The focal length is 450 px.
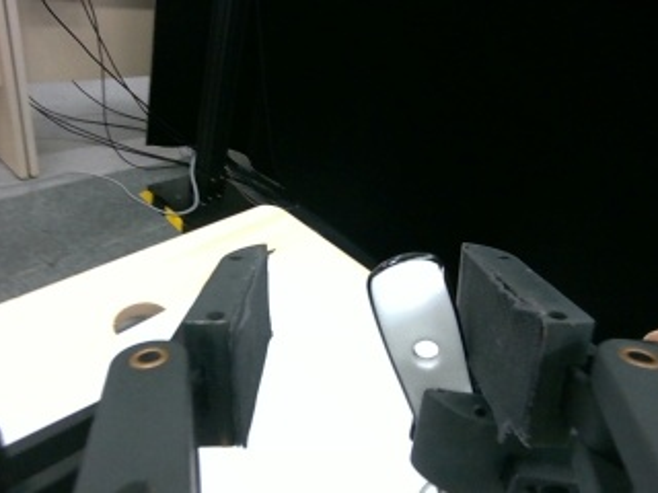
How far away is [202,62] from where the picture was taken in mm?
1374

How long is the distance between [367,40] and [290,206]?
2.013ft

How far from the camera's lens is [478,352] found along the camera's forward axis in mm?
91

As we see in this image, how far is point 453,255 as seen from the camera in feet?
3.84

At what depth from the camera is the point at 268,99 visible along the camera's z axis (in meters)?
1.39

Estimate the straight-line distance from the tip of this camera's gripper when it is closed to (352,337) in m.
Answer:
0.32

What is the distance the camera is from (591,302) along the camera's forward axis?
98.3 centimetres

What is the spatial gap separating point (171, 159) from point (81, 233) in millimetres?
583

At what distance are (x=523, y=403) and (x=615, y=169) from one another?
98.2 cm

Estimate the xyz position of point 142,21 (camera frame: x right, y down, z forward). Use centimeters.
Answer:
(-61.6, -74.6, 146.5)

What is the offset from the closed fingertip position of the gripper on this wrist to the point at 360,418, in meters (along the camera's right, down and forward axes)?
(0.016, 0.131, 0.244)

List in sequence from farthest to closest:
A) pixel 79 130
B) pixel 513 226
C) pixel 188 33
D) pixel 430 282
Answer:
pixel 79 130 → pixel 188 33 → pixel 513 226 → pixel 430 282

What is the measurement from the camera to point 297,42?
124.1 centimetres

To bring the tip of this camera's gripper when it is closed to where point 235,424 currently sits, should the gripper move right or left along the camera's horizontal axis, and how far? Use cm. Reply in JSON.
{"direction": "left", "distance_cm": 2.5}

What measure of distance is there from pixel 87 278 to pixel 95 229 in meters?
1.12

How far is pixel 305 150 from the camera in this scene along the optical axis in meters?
1.38

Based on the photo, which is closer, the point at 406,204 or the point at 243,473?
the point at 243,473

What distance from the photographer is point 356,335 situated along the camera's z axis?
1.401 feet

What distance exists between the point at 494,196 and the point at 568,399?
1049 mm

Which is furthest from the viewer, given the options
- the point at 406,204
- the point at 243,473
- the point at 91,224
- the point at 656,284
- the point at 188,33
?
the point at 91,224

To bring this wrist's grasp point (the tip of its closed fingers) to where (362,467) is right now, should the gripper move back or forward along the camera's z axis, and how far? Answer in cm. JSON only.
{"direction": "forward", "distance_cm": 21.2}

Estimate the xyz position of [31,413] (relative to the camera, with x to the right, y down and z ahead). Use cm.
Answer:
(-19.7, 11.1, 29.2)

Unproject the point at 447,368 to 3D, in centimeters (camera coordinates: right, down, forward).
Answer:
(2.6, 2.7, 9.9)

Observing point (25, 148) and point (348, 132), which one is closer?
point (348, 132)

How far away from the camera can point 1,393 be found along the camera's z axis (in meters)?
0.30

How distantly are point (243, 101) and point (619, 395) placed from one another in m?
1.55

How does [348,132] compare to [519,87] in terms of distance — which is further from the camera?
[348,132]
